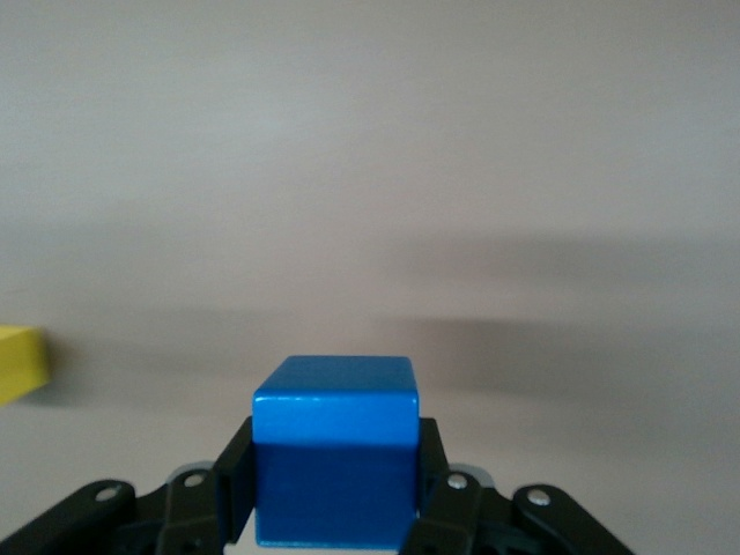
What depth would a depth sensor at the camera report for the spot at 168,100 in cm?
Roughly 30.5 cm
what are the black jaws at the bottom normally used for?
They're gripper fingers, used for grasping and holding objects.
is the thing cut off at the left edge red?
No, it's yellow.
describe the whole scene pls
A black two-fingered gripper at the bottom of the frame has a glossy blue block between its fingers. A yellow block is partly visible at the left edge. The background is a plain pale grey surface with soft shadows across it.
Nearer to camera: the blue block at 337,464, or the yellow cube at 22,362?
The blue block
